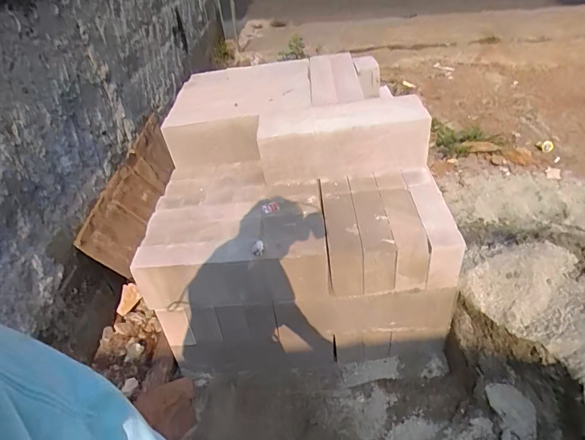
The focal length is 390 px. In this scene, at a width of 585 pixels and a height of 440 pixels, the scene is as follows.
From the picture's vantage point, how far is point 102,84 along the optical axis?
2180 millimetres

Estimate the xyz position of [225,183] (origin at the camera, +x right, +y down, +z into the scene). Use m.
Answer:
(-0.257, -0.138, 1.510)

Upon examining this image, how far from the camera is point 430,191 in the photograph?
129.4 centimetres

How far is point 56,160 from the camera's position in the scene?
5.372ft

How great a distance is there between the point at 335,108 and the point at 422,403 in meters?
1.063

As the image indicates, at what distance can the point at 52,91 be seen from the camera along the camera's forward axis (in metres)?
1.746

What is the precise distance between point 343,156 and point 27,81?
1360mm

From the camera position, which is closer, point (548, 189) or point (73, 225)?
point (73, 225)

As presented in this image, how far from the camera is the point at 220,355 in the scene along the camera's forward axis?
1.463 metres

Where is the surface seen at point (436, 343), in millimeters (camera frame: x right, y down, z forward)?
(553, 473, 1517)

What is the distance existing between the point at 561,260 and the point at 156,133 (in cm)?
228.6

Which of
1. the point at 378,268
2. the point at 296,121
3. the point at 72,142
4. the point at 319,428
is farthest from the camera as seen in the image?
the point at 72,142

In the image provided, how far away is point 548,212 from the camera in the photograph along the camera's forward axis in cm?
202.4

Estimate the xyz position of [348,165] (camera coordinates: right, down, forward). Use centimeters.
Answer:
(20.1, -19.8, 142.5)

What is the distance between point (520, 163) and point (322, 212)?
68.37 inches

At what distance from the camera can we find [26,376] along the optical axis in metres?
0.176

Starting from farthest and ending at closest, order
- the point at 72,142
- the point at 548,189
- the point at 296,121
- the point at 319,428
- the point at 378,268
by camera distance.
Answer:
the point at 548,189 → the point at 72,142 → the point at 296,121 → the point at 319,428 → the point at 378,268

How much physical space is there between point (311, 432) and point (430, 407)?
1.343 feet

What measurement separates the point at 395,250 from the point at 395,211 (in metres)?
0.177

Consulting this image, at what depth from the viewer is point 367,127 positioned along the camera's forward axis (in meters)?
1.337

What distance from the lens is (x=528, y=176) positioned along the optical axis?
7.641ft

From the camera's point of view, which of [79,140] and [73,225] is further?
[79,140]

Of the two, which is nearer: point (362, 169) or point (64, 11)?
point (362, 169)
